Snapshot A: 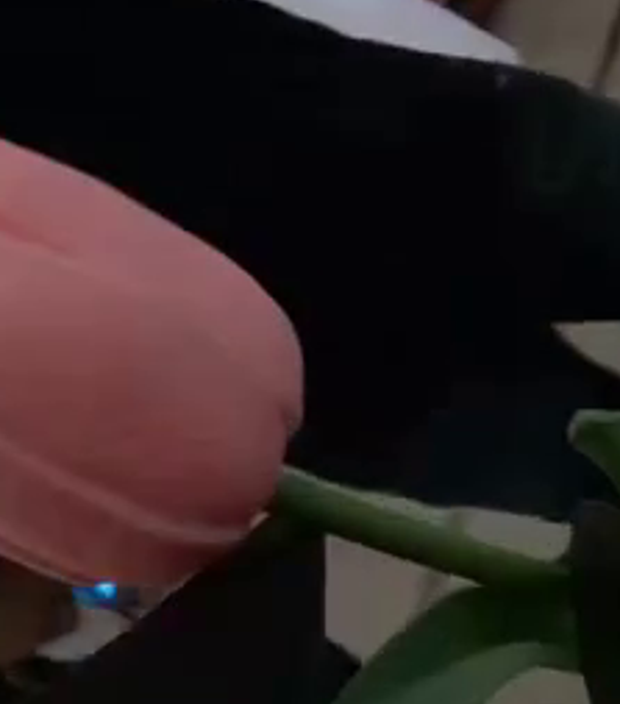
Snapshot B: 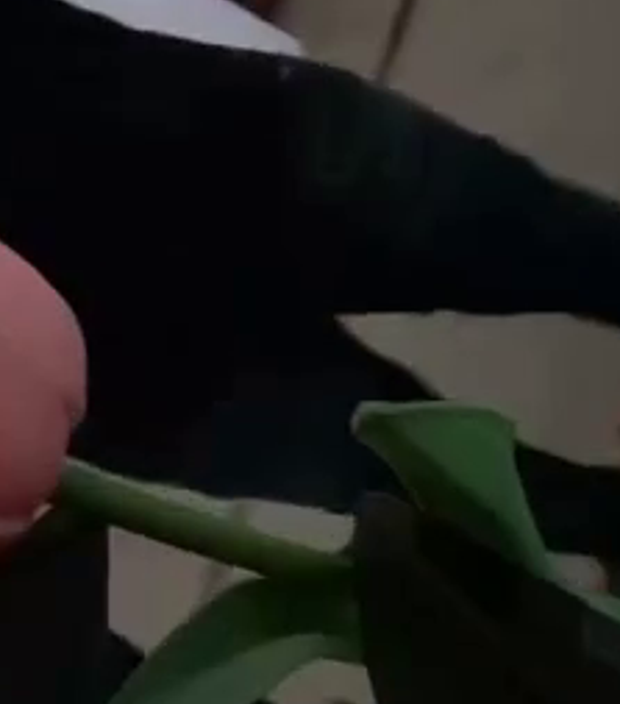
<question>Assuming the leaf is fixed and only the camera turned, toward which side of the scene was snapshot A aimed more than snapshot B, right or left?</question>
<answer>Left</answer>
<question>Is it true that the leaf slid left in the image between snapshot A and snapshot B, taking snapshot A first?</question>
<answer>Yes</answer>
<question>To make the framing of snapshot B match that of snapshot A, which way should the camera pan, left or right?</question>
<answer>Left</answer>
